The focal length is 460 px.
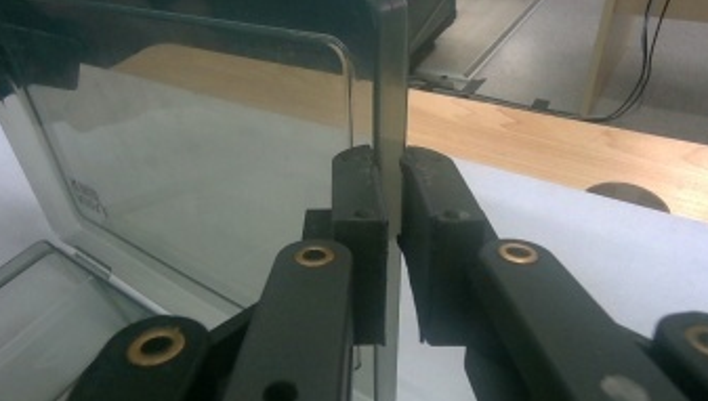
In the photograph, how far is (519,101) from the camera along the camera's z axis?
5.063 feet

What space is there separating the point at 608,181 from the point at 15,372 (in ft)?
1.100

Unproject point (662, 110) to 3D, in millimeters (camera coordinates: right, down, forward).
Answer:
(974, -285, 1423)

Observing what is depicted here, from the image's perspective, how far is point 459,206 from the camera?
0.272 ft

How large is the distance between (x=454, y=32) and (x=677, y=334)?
2123 mm

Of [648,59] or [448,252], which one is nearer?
[448,252]

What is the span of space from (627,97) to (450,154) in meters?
1.452

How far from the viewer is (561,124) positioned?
0.347 meters

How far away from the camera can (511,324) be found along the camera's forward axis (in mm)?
60

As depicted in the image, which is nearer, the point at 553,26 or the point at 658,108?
the point at 658,108

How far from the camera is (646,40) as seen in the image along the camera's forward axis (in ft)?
3.845

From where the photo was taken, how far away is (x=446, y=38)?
196.7 cm

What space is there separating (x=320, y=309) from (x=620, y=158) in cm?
31.5

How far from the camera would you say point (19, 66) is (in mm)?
208

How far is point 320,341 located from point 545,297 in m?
0.032

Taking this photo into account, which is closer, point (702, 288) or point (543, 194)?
point (702, 288)

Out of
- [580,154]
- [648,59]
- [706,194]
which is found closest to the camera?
[706,194]

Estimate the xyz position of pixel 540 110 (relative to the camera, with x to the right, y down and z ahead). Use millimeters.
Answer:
(615, -297, 1494)

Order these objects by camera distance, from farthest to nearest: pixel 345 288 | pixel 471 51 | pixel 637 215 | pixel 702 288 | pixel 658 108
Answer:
pixel 471 51, pixel 658 108, pixel 637 215, pixel 702 288, pixel 345 288

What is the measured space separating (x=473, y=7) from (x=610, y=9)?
104.3 cm

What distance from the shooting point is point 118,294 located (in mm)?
213

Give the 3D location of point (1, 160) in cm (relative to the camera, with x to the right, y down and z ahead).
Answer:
(-29.0, -3.3, 37.3)

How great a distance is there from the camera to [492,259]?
0.072 m
